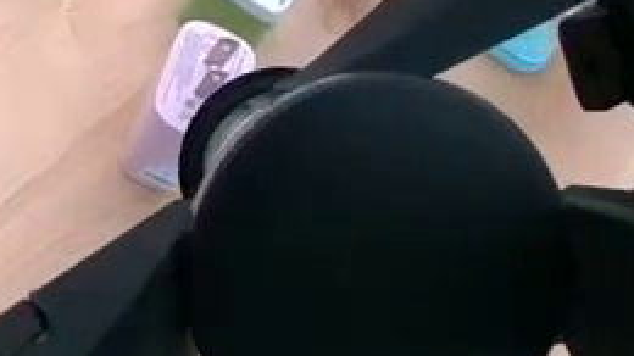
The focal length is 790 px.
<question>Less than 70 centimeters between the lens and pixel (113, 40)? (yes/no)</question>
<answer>Yes.</answer>
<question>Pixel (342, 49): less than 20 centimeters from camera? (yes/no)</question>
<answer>Yes.</answer>
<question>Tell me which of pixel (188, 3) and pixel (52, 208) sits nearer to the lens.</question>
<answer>Pixel (52, 208).</answer>
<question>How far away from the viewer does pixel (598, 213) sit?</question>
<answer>~9.0 centimeters.</answer>
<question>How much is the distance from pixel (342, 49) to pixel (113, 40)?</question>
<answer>~19.0 centimeters.</answer>
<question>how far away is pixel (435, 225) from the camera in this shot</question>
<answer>~9.3 centimeters.</answer>
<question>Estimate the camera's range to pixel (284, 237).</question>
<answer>~9.1 centimeters.</answer>
